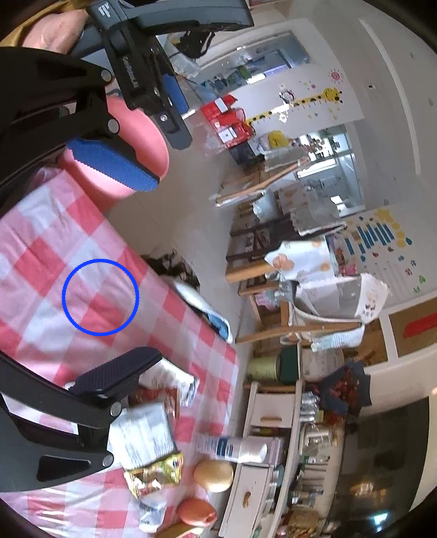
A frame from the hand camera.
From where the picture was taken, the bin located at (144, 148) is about 39.5 cm away.
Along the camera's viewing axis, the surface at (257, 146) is 273.5 cm out.
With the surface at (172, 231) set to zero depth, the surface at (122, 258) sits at -89.1 cm.
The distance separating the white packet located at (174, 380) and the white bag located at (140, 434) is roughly 11.6 cm.
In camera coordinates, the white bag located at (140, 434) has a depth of 18.8 cm.
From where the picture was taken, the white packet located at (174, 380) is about 29.6 cm away.
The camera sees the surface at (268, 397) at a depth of 119.7 cm.
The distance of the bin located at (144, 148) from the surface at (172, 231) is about 80.4 cm.
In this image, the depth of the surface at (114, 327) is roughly 26.0 cm.
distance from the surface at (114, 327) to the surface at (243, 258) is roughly 139.4 cm
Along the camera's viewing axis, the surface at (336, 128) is 282.3 cm out.
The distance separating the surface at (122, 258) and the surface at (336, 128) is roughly 453.5 cm.
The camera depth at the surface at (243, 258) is 159.5 cm.
